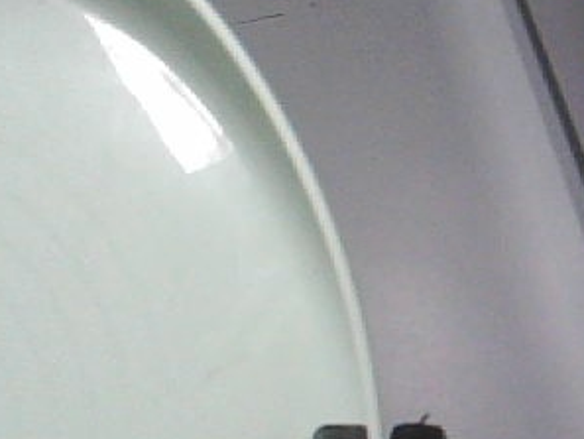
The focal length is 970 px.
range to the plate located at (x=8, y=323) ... 161mm
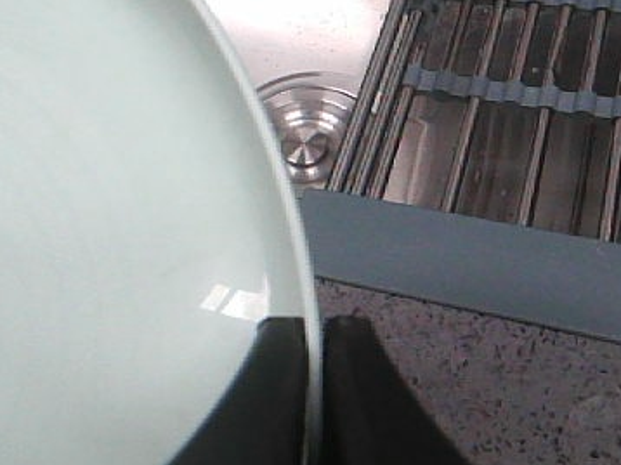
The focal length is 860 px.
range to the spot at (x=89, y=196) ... 148mm
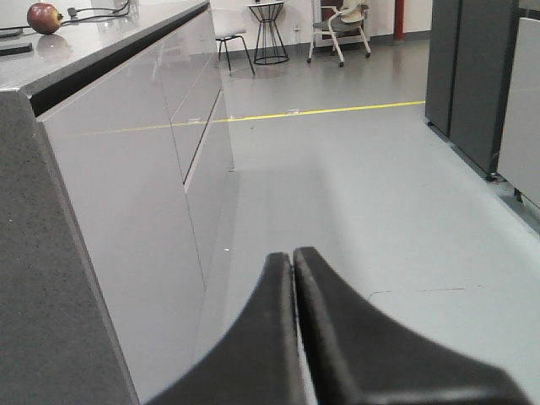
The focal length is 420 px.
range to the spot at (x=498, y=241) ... 1574mm
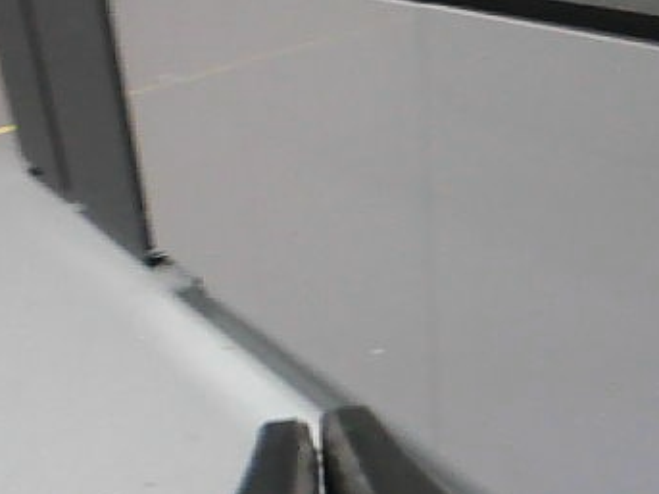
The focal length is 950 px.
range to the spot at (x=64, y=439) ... 1599mm
